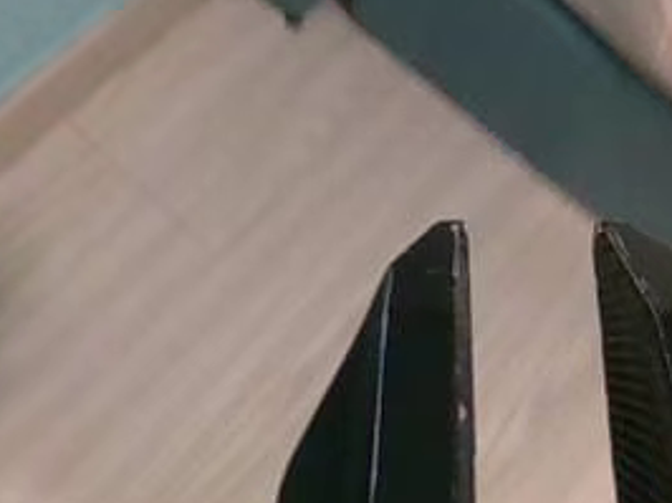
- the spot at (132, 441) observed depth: 0.809 m
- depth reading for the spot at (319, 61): 0.903 m
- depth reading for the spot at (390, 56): 0.908 m
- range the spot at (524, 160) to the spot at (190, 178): 0.285 m
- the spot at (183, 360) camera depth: 0.827 m
